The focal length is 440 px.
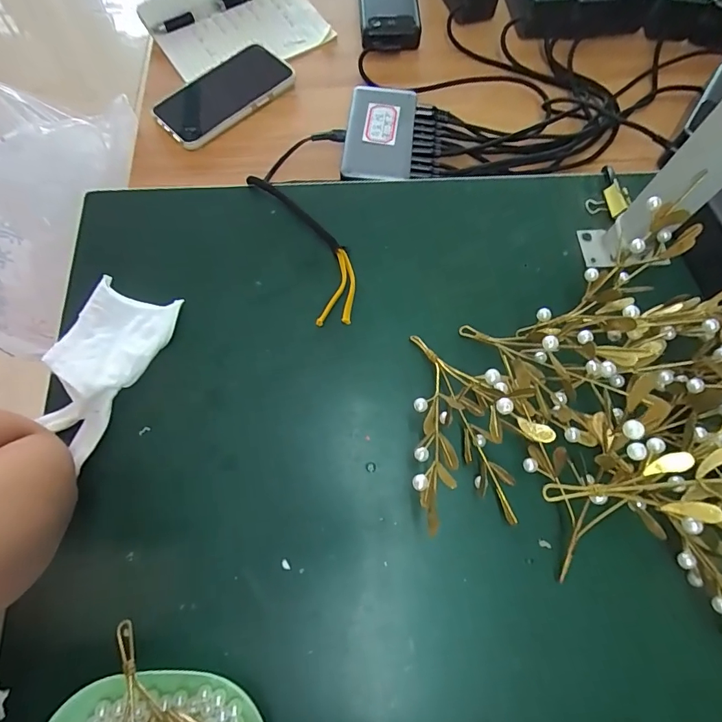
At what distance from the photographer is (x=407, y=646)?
31.4 cm

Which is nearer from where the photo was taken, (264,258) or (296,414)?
(296,414)

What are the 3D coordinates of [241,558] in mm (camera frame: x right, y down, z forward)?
(-89, 147, 331)

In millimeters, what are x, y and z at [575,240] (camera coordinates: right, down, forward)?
(206, -116, 426)

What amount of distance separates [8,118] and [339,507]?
2.039ft

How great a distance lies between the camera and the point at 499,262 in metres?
0.41

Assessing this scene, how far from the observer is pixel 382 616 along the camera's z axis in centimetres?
32.1

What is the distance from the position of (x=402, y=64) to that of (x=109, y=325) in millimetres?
461

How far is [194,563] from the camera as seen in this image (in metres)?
0.33

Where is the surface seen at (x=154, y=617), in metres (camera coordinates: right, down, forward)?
(-0.145, 0.181, 0.314)

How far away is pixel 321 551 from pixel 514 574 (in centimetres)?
14.4

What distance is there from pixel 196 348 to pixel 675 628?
42.9 cm

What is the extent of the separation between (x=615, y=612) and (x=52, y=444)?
0.41 meters

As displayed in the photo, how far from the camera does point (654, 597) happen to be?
13.00 inches

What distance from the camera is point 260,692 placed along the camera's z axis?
0.990 feet

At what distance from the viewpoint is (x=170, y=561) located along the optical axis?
328mm

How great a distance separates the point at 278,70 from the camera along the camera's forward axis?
52.2 centimetres

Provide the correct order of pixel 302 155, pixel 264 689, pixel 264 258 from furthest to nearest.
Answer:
pixel 302 155 > pixel 264 258 > pixel 264 689

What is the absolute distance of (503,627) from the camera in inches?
12.55

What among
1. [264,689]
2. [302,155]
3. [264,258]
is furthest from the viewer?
[302,155]

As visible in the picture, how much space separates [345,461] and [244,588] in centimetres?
11.7

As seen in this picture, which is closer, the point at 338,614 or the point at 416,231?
the point at 338,614
